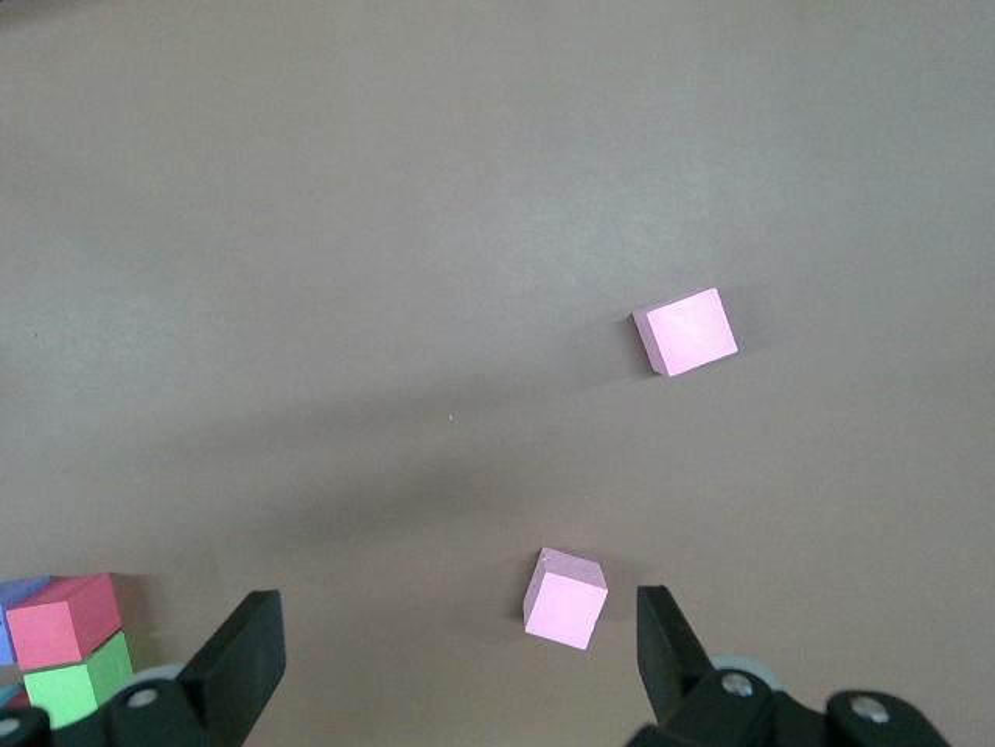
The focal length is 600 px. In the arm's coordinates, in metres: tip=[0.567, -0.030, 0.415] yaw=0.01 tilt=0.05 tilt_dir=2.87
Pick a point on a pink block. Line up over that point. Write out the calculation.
Pink block: pixel (686, 333)
Spot straight below the gripper: (505, 393)
Error right in the picture: about 0.156 m
Error up in the picture: about 0.057 m
Picture right, in the arm's axes = (cos(yaw), sin(yaw)) = (cos(0.01), sin(0.01)) = (1.000, 0.010)
Picture up, in the arm's axes = (-sin(yaw), cos(yaw)) = (-0.010, 1.000)
Move = error right * picture right + error up * picture up = 0.156 * (1.000, 0.010) + 0.057 * (-0.010, 1.000) = (0.155, 0.059) m
Target = tip + move = (0.567, -0.030) + (0.155, 0.059) = (0.722, 0.029) m
Length of the move = sqrt(0.155^2 + 0.059^2) = 0.166 m
Lined up before moving (within 0.02 m)? 0.166 >= 0.02, so no
